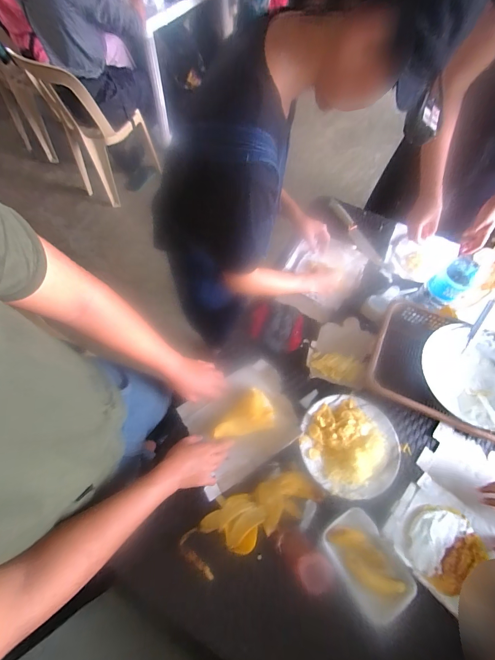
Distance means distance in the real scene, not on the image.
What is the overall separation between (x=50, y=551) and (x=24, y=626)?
6.9 cm

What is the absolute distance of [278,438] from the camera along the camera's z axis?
27.72 inches

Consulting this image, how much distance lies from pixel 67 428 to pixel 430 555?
808mm

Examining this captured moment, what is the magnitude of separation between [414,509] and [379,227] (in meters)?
0.903

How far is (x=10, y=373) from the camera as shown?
24.1 cm

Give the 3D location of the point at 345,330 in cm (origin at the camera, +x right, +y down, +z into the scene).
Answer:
(27.0, 0.7, 84.3)

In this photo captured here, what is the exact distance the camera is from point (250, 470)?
0.675m

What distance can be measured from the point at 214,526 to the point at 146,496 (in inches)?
8.93

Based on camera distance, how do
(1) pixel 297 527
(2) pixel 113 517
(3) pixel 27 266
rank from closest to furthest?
(3) pixel 27 266 → (2) pixel 113 517 → (1) pixel 297 527

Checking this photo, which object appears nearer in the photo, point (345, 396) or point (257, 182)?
point (257, 182)

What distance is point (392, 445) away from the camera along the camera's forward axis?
29.53 inches

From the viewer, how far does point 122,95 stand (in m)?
1.975

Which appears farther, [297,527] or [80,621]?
[80,621]

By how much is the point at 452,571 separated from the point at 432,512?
114 mm

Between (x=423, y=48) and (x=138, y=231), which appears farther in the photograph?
(x=138, y=231)

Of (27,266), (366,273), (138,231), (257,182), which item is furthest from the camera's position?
(138,231)

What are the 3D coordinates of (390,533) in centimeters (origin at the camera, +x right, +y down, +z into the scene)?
(32.2, 47.3, 67.7)

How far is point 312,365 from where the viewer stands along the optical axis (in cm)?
80.9

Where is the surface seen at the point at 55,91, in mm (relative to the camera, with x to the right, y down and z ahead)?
(-1202, -1465, 1734)

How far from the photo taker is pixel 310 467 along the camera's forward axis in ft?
2.260

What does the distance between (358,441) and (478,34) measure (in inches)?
42.01

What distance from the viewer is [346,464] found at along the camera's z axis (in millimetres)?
703

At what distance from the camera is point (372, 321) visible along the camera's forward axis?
2.756ft
